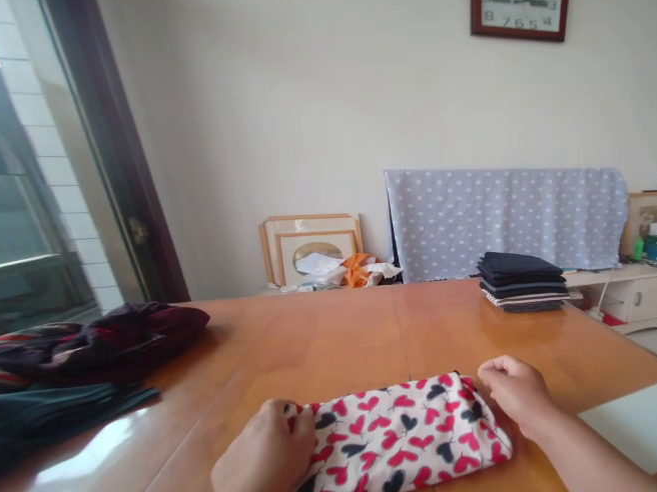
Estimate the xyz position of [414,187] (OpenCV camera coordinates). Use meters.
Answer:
(0.394, -0.365, 1.442)

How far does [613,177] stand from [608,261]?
0.645 metres

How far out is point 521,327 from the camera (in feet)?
1.987

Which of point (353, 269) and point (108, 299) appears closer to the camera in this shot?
point (353, 269)

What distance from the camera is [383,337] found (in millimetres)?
679

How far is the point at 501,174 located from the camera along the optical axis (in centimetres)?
137.4

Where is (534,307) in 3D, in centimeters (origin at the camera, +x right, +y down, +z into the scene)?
(49.7, 20.9, 67.5)

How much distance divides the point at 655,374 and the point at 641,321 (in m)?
1.679

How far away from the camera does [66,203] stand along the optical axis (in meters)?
1.769

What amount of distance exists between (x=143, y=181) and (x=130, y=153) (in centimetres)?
14.5

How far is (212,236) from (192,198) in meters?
0.273

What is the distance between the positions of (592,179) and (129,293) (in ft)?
7.812

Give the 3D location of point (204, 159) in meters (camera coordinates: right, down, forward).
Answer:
(-0.580, -0.592, 1.968)

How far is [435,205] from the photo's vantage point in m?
1.470

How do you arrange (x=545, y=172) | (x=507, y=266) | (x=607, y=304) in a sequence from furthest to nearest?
(x=607, y=304)
(x=545, y=172)
(x=507, y=266)

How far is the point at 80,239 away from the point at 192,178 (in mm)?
571

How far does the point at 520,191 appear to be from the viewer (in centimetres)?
140.1

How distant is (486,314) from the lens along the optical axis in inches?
27.89

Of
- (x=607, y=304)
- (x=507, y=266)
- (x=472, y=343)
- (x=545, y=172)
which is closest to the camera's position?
(x=472, y=343)

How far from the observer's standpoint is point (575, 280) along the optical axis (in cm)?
144.9

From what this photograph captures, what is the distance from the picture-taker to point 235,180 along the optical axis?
1958 millimetres

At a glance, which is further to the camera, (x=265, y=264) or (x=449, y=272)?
(x=265, y=264)

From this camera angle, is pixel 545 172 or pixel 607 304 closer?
pixel 545 172
